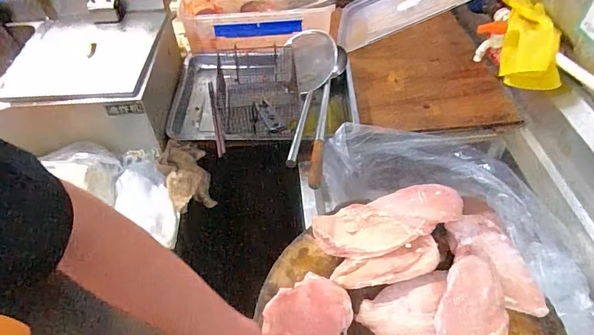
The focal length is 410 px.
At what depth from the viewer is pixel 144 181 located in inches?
32.71

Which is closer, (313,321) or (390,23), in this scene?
(313,321)

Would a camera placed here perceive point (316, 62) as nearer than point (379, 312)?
No

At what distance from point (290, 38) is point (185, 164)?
44.0 cm

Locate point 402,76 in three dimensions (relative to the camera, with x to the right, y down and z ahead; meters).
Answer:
(0.271, -0.233, 1.054)

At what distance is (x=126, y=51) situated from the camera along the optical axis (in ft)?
3.089

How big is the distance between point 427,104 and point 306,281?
0.591 metres

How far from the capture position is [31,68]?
3.016 ft

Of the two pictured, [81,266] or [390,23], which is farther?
[390,23]

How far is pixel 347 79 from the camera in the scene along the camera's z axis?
40.93 inches

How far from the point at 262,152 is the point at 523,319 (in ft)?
1.920

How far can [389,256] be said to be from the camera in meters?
0.611

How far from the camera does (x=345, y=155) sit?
2.901 ft

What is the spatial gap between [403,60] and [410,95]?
17.9 centimetres

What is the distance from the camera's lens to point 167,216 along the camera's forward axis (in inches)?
32.86

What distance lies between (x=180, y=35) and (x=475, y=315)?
111.5 centimetres

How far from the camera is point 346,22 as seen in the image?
4.021 feet

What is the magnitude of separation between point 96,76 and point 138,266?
0.673 metres

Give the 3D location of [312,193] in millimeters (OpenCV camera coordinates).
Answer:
(32, 54, 846)

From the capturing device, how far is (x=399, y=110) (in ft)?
3.221

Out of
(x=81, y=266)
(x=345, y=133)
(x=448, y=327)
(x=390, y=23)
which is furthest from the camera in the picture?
(x=390, y=23)

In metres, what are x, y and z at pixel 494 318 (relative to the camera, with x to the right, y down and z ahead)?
(0.259, 0.198, 0.536)

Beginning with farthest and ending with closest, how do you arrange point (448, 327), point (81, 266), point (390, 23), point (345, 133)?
point (390, 23)
point (345, 133)
point (448, 327)
point (81, 266)
